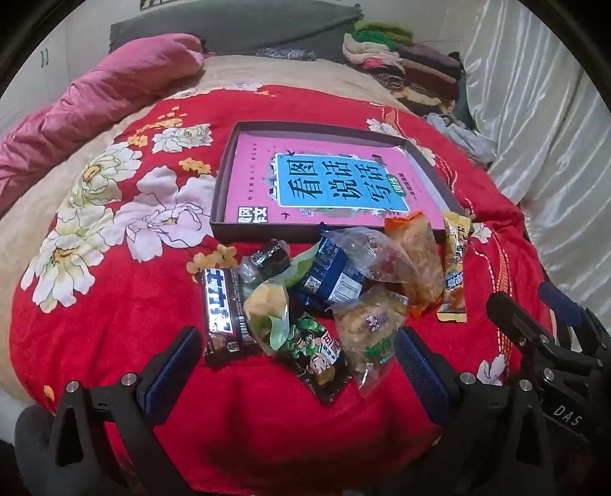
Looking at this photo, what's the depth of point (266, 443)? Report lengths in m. 0.127 m
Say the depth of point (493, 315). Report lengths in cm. 10.3 cm
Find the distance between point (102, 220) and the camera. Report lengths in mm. 216 mm
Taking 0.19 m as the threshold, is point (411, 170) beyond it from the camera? yes
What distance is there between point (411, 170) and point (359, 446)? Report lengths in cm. 37.9 cm
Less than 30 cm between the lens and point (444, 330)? yes
